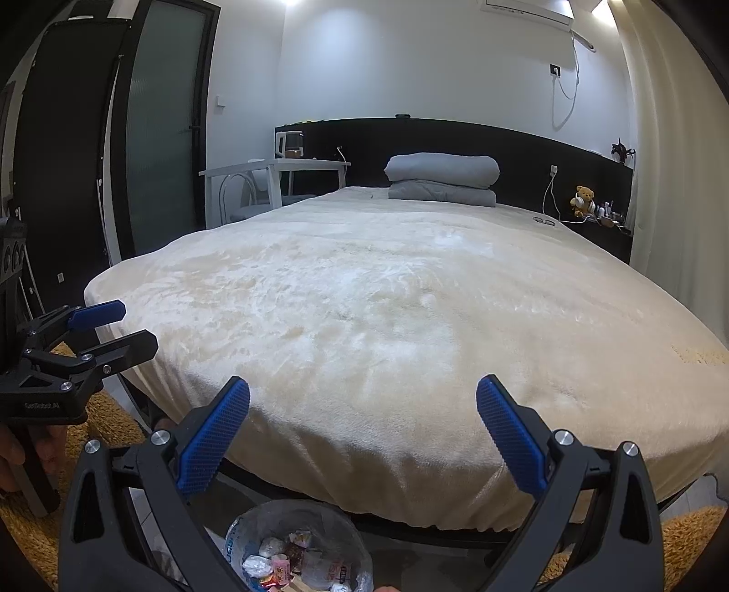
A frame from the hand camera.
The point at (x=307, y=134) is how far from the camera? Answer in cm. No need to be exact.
approx. 199 cm
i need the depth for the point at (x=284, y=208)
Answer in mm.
approx. 1105 mm
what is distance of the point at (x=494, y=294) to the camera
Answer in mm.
approx. 379 mm
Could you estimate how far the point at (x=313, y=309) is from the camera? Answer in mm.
approx. 343 mm
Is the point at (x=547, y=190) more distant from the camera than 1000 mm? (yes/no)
yes
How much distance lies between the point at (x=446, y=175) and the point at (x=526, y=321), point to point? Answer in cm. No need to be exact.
approx. 137 cm
